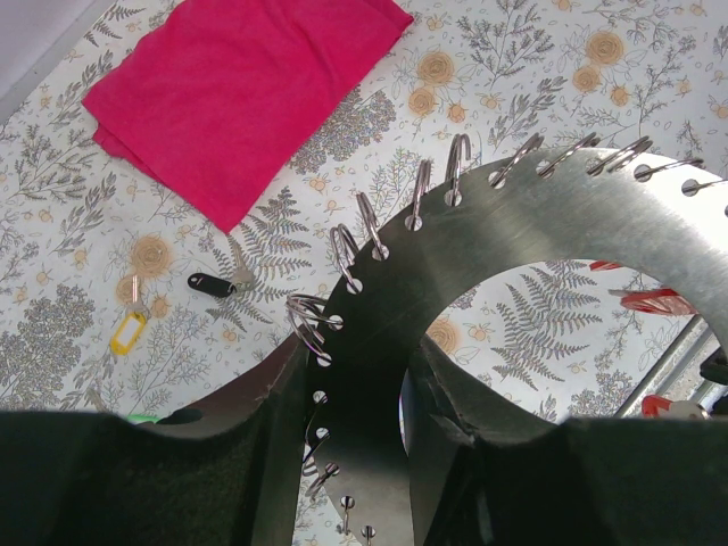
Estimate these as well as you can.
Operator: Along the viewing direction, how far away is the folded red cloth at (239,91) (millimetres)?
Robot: about 463 mm
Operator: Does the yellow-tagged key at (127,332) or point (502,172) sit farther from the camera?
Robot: the yellow-tagged key at (127,332)
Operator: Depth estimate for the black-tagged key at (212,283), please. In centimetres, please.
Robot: about 45.3 cm
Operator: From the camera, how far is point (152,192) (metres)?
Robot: about 0.475 m
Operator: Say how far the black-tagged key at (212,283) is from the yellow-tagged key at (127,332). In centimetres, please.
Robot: about 10.5 cm
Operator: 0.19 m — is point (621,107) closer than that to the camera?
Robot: no
